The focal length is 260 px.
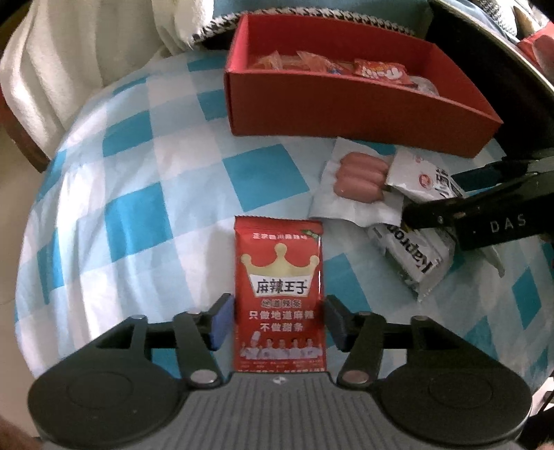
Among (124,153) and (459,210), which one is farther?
(124,153)

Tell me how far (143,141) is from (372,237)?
0.727 feet

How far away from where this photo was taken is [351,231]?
0.19 meters

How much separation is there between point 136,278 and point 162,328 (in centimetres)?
9.3

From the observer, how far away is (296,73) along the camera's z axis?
161 millimetres

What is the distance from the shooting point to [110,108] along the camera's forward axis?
22.9cm

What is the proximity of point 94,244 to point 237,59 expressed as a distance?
0.661 feet

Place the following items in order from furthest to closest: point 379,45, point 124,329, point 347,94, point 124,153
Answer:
1. point 379,45
2. point 124,153
3. point 347,94
4. point 124,329

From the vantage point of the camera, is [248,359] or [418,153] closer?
[248,359]

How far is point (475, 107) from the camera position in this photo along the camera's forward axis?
8.17 inches

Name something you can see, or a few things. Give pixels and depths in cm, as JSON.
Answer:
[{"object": "sausage pack", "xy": [360, 180], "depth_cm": 18.3}, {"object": "red box", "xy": [346, 107], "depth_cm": 19.0}, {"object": "grey packet", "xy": [416, 256], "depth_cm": 16.5}, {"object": "round table", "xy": [139, 180], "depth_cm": 19.3}, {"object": "red spicy-strip packet", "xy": [279, 298], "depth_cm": 14.9}]

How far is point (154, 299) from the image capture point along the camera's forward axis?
0.16 meters

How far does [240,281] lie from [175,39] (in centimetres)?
31.4

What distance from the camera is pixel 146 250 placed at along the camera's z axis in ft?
0.56

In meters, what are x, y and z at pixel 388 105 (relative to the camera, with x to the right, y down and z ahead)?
(0.093, -0.113, 0.183)

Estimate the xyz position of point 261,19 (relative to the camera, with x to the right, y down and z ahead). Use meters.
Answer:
(-0.022, -0.278, 0.238)

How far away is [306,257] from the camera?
159 millimetres

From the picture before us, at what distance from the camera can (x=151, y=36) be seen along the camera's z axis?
0.23m
